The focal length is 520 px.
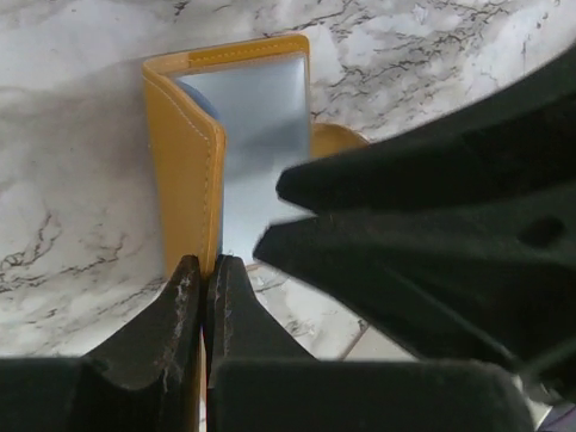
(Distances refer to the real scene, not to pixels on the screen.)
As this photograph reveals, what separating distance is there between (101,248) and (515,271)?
0.15 metres

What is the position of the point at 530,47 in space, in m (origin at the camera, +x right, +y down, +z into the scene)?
(0.147, -0.104, 0.327)

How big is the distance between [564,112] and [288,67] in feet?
0.34

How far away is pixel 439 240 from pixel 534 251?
22mm

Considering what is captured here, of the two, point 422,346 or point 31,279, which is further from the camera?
point 31,279

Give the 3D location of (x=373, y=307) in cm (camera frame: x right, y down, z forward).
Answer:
(2.6, 2.8, 16.2)

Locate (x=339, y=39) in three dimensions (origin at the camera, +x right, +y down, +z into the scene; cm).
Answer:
(2.3, -8.1, 23.7)

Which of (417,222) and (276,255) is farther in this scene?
(276,255)

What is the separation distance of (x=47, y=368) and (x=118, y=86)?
0.555 feet

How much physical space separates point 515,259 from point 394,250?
0.097 feet

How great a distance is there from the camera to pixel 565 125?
14.2cm

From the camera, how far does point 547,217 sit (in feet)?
0.39

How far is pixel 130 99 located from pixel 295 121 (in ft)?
0.23

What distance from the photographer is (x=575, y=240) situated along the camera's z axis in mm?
111

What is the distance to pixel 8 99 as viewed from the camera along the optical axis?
0.16 metres

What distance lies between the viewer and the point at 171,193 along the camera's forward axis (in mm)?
178

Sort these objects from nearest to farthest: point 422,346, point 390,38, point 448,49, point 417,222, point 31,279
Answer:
point 417,222
point 422,346
point 31,279
point 390,38
point 448,49

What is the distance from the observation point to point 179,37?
0.628 feet

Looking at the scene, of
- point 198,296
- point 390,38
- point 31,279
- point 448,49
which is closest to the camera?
point 198,296

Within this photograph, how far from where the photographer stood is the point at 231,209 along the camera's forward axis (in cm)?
21.8

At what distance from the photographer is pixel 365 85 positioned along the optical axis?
25.7 centimetres

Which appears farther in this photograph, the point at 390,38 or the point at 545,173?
the point at 390,38

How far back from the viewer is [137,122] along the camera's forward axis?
0.637 ft
